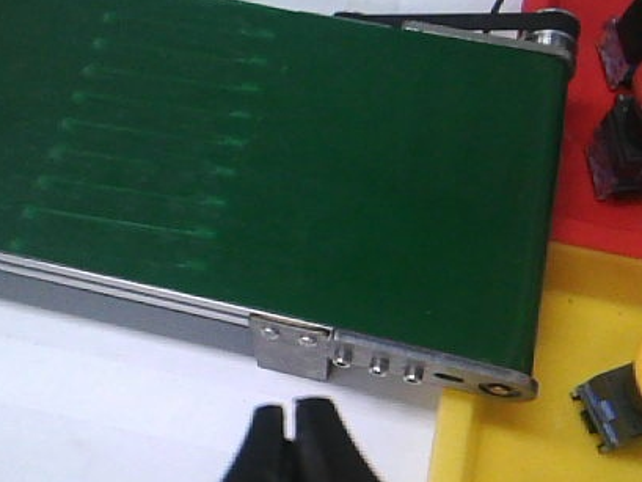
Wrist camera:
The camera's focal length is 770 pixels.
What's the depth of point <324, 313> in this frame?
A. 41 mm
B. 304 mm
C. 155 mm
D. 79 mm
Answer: B
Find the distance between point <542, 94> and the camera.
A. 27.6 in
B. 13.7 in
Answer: B
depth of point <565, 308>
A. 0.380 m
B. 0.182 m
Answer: A
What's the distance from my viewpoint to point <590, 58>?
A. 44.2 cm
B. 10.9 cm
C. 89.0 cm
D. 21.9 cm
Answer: A
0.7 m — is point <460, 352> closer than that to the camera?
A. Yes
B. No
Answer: A
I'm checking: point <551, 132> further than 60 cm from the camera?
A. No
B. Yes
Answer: A
